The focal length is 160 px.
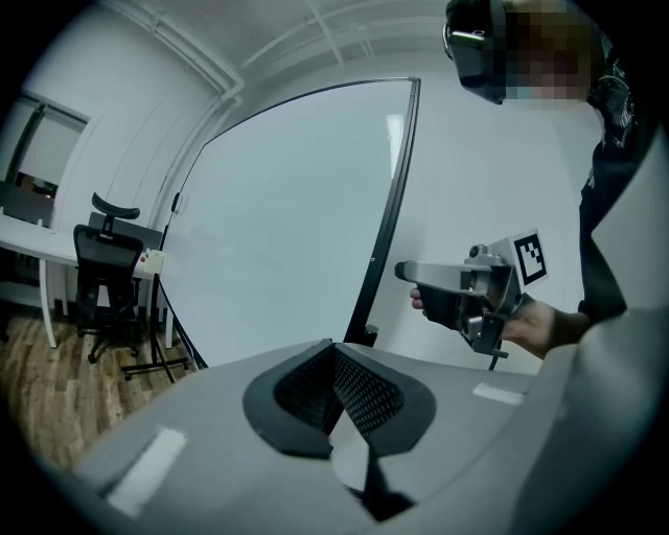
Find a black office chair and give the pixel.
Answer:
(110, 271)

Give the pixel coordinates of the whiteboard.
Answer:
[282,230]

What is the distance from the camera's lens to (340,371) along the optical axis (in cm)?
9.3

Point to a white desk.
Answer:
(26, 240)
